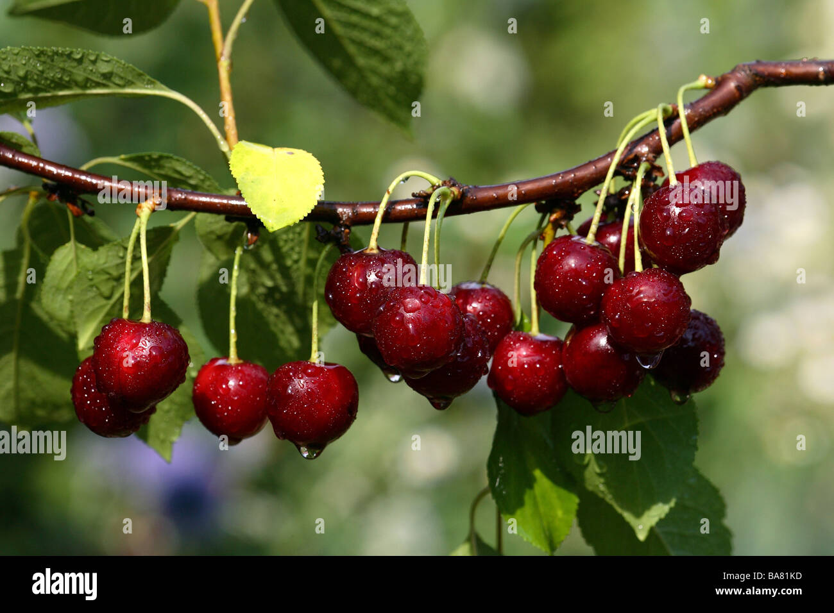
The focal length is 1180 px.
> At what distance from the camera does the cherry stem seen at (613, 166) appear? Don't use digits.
Two hundred seventy-one millimetres.
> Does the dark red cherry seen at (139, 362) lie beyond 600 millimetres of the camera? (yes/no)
No.
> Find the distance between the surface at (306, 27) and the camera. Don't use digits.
Three hundred thirty-four millimetres.
